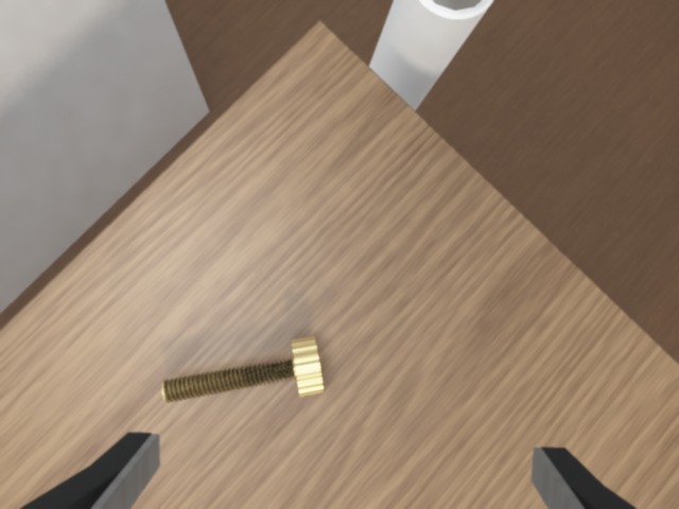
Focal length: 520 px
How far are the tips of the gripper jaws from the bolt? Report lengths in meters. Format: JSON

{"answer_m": 0.306}

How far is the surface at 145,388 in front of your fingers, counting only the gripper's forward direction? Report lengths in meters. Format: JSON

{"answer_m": 0.297}

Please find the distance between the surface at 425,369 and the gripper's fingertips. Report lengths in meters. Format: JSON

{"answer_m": 0.353}

